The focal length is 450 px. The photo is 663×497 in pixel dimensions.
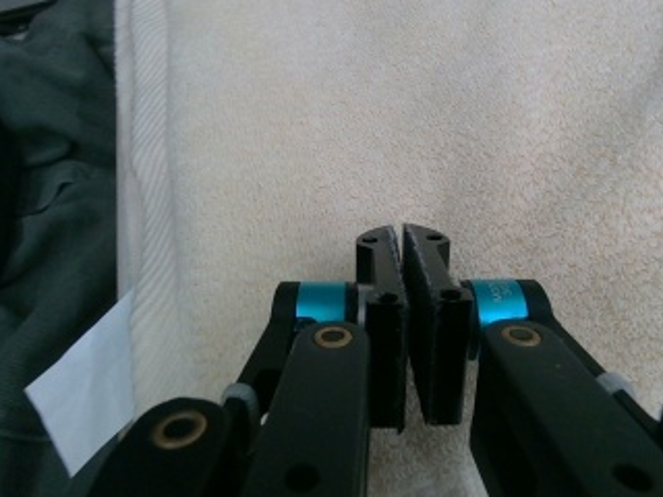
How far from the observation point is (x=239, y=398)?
67mm

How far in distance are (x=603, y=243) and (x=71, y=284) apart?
220 mm

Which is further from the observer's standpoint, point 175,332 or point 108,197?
point 108,197

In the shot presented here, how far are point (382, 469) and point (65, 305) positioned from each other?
179 mm

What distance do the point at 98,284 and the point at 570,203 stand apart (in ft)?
0.664

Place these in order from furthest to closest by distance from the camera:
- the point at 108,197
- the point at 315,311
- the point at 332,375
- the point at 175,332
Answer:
the point at 108,197 > the point at 175,332 > the point at 315,311 > the point at 332,375

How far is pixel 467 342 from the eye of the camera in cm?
7.8

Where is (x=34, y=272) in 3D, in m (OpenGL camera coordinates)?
(-0.145, -0.012, -0.226)

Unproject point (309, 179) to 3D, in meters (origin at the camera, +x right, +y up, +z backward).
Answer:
(-0.006, 0.021, -0.136)

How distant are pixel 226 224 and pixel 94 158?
6.98 inches

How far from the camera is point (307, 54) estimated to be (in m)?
0.160

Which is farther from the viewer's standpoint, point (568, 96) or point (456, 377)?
point (568, 96)

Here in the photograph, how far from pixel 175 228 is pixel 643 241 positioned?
0.430 ft

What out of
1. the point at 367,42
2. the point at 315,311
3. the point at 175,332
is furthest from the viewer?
the point at 367,42

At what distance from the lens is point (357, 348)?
0.224ft

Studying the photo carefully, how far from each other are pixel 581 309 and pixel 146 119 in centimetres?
14.8

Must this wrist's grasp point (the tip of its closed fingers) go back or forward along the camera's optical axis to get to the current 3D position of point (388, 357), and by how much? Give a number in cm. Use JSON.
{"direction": "back", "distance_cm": 3.3}

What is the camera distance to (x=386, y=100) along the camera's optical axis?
145 mm

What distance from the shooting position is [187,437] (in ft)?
0.182

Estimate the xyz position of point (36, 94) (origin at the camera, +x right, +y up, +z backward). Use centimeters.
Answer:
(-17.7, 9.3, -27.7)

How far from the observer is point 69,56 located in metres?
0.289

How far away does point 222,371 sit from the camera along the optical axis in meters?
0.102

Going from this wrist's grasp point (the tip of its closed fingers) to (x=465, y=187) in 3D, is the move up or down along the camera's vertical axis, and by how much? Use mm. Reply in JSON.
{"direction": "up", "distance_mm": 24}

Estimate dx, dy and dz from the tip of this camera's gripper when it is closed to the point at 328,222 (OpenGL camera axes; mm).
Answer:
(-15, 14, -17)

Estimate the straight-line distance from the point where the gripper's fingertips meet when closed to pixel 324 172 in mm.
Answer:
41

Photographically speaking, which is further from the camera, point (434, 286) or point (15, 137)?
point (15, 137)

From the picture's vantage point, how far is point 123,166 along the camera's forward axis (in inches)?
5.98
